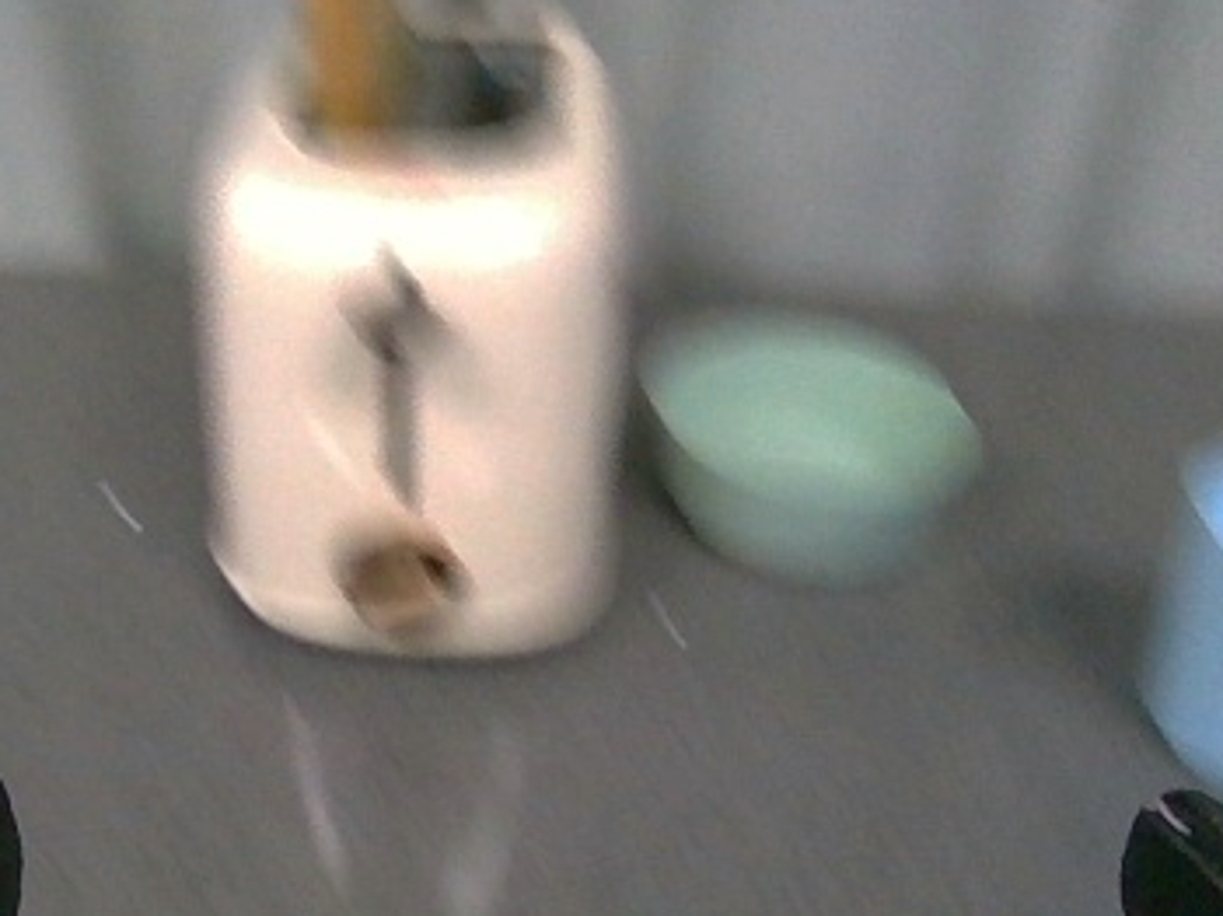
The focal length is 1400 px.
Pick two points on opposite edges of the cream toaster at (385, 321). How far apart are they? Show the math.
Real size: about 13.0 cm
Edges: (200, 321), (623, 321)
Size in the image = 623 - 200 = 423 px
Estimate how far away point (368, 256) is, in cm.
38.6
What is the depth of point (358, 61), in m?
0.43
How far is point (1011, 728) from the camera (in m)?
0.45
